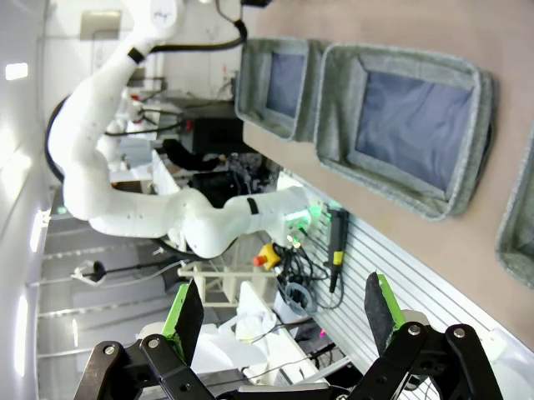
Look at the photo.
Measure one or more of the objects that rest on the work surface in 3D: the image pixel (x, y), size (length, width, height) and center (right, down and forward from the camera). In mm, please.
- gray fabric storage bin: [411, 127], [292, 222, 80], [207, -123, 436] mm

